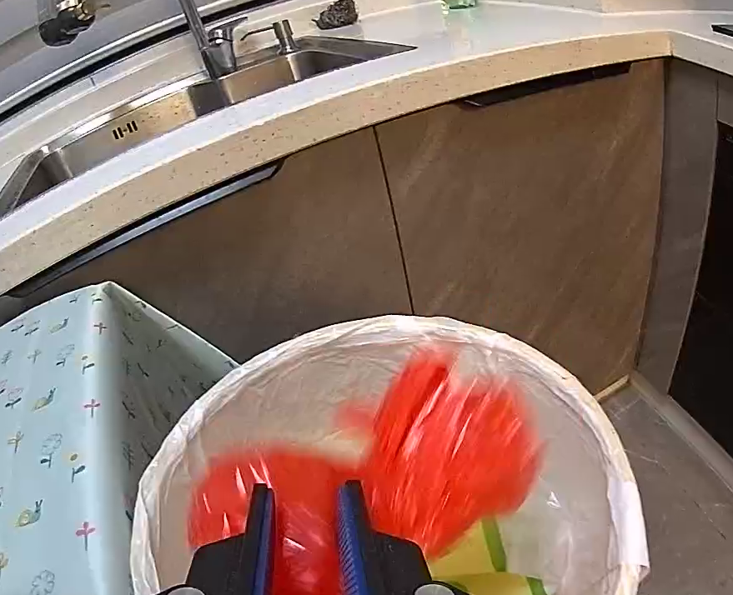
the spot at pixel x=254, y=241 camera distance ... 0.523 metres.
range the spot at pixel x=669, y=592 to the lined trash bin @ x=629, y=481 ... 0.790 metres.
the spot at pixel x=21, y=587 or the spot at pixel x=308, y=252 nearer camera ... The spot at pixel x=21, y=587.
distance the spot at pixel x=526, y=160 to the spot at pixel x=21, y=587 ... 0.654 metres.
